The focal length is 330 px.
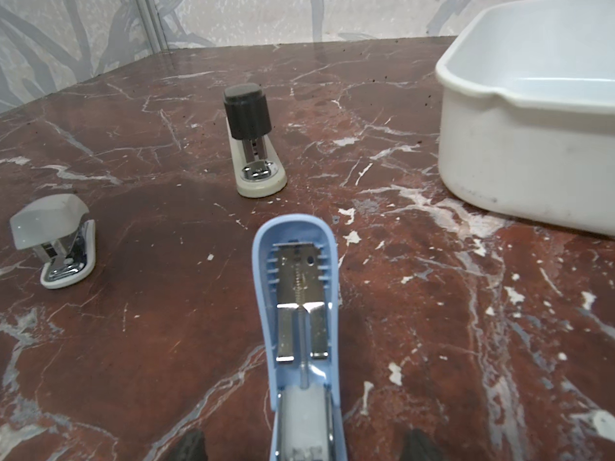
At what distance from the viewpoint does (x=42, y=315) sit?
169mm

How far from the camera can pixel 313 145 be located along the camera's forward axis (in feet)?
0.961

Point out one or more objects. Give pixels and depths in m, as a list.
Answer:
- small translucent stapler (54, 246): 0.177 m
- blue stapler (298, 316): 0.106 m

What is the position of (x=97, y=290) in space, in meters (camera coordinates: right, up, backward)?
(-0.117, -0.032, -0.179)

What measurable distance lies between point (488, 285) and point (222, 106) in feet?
1.151

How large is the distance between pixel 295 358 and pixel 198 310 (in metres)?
0.076

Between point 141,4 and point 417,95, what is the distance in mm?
690

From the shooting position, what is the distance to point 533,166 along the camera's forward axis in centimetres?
16.1

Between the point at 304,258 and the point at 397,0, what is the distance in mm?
611

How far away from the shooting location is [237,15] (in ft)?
2.284

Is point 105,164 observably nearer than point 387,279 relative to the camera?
No

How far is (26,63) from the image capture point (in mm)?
577

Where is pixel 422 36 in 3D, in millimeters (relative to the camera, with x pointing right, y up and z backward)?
(194, 304, -588)

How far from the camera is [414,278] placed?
16.3 cm

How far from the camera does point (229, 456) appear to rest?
10.8 centimetres

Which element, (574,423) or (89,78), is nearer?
(574,423)

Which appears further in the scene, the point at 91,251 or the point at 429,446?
the point at 91,251

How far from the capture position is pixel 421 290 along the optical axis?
0.156 meters
